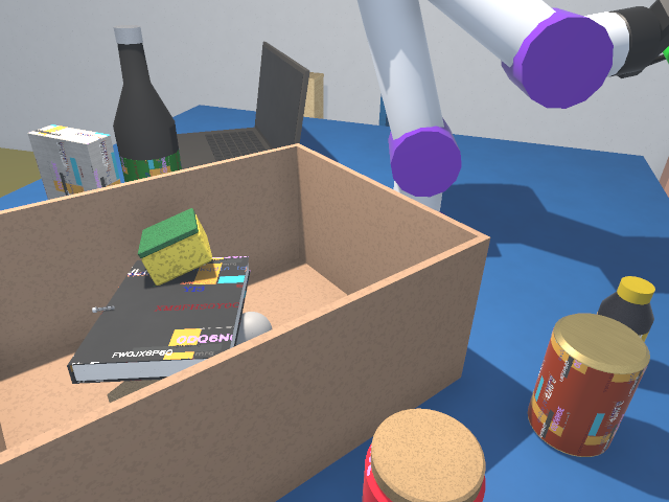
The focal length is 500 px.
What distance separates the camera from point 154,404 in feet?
0.917

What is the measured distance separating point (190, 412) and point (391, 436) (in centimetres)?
13.7

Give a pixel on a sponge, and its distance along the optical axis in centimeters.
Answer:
(174, 247), 45.8 centimeters

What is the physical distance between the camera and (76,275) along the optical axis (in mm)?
523

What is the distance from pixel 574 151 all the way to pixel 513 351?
75.9 centimetres

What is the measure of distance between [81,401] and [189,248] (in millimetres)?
187

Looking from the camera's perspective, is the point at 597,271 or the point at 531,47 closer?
the point at 531,47

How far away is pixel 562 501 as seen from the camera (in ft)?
1.336

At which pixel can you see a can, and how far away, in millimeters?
(586, 383), 400 millimeters

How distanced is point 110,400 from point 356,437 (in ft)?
0.694

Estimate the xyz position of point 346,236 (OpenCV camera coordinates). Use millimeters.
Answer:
(15, -17, 601)

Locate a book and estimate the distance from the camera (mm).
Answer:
[164,323], 409 mm

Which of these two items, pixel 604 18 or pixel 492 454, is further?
pixel 604 18

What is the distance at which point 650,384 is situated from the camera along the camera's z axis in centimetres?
52.1

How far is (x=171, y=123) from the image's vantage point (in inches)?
25.13

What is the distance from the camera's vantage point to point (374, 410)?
0.439 metres

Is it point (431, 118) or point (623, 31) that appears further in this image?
point (431, 118)

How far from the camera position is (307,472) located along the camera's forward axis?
1.357ft

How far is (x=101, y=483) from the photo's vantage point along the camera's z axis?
280 millimetres

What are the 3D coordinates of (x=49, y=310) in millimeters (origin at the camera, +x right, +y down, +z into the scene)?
(-299, 62, 521)
